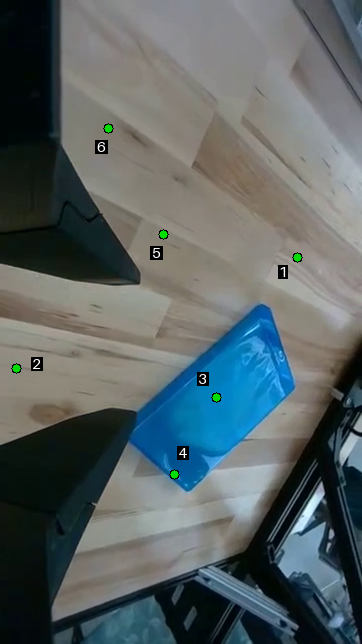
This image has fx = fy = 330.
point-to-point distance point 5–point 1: 15.3 centimetres.
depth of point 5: 22.9 centimetres.
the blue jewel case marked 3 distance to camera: 31.7 centimetres.
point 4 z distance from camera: 32.8 centimetres.
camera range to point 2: 21.1 centimetres.
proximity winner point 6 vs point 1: Point 6.
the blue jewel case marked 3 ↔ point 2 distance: 18.3 centimetres.
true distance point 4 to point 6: 30.3 centimetres.
